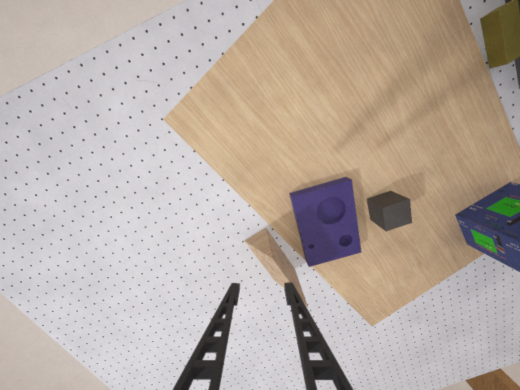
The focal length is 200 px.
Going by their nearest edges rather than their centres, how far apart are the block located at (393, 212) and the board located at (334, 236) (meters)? 0.023
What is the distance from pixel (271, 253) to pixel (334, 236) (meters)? 0.098
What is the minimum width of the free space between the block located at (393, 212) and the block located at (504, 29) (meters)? 0.167
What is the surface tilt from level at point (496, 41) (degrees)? 90
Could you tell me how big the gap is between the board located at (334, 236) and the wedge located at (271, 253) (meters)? 0.020
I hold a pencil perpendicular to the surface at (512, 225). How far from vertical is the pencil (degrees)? 90
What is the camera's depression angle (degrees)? 71
